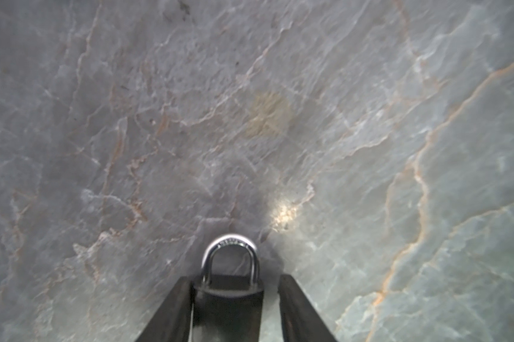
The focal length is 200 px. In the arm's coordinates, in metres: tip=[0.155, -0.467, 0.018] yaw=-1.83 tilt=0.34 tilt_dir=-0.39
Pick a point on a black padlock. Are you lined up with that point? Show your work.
Black padlock: pixel (227, 314)
Going straight down, the gripper lands at: (230, 291)
Offset right in the image ≈ -0.002 m
Offset up in the image ≈ -0.006 m
Image right, in the arm's axes = (cos(yaw), sin(yaw)) = (cos(-1.83), sin(-1.83)) = (-0.256, -0.967)
Image up, in the arm's axes = (-sin(yaw), cos(yaw)) = (0.967, -0.256)
Move = offset right × image right + offset up × image up = -0.002 × (-0.256, -0.967) + (-0.006) × (0.967, -0.256) = (-0.005, 0.003) m
Goal = tip + move = (0.155, -0.467) + (-0.005, 0.003) = (0.150, -0.464) m
Length of the move = √((-0.005)² + 0.003²) = 0.006 m
Lined up (within 0.02 m)? 0.006 < 0.02, so yes
